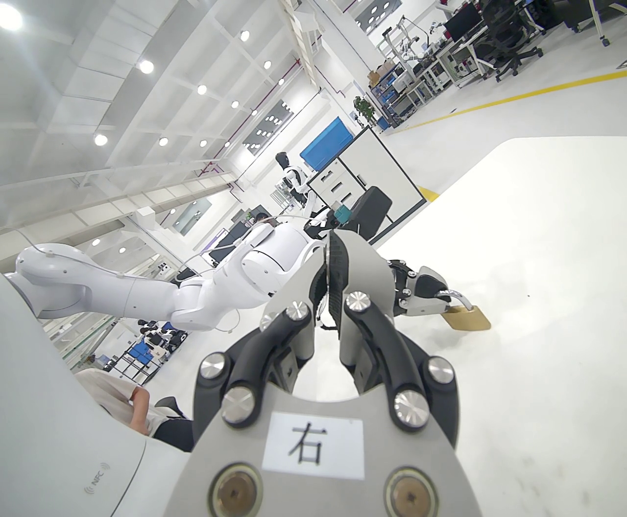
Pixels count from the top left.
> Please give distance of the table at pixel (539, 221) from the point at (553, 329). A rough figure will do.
~17 centimeters.
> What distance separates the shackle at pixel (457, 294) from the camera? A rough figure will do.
~27 centimeters.
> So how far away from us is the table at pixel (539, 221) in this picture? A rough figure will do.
~30 centimeters.
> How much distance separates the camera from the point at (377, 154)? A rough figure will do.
~209 centimeters.
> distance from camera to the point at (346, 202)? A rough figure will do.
~229 centimeters.
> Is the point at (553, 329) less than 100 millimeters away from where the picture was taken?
No.
